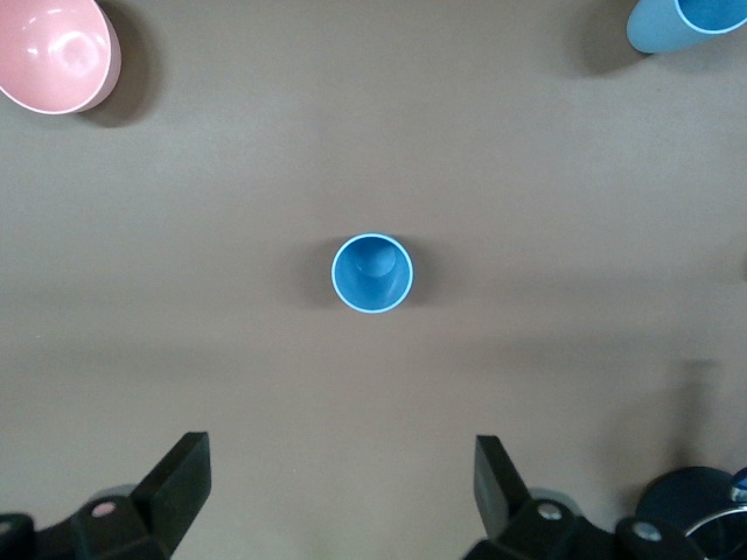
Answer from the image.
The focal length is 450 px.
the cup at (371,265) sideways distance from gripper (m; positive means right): 0.009
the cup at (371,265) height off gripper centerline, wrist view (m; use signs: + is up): 0.035
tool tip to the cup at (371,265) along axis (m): 0.382
